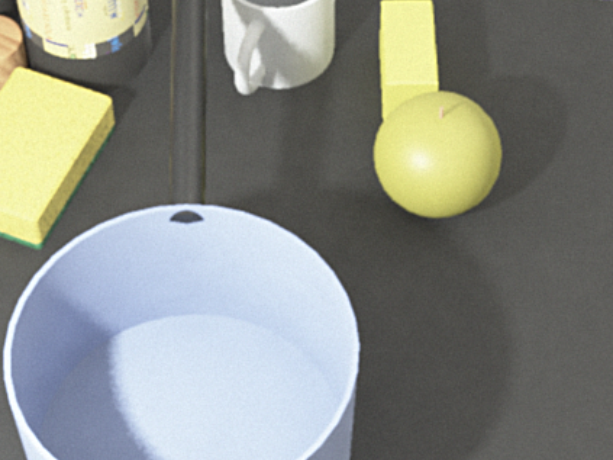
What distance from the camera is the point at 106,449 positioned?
1154mm

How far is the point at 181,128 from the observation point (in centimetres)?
114.5

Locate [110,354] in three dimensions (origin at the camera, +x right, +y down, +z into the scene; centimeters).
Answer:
(-12.4, 7.9, 119.3)

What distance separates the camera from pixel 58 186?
4.055ft

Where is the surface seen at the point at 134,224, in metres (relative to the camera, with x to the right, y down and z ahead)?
(-0.103, -0.003, 1.124)

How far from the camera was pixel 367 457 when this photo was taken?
1.15 meters

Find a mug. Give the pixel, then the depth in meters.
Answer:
[277,34], 1.277 meters

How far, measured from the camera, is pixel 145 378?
1.18 m

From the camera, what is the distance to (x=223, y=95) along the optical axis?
1321 millimetres

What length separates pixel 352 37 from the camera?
4.435 ft

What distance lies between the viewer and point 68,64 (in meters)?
1.29

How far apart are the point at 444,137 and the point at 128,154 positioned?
228 millimetres
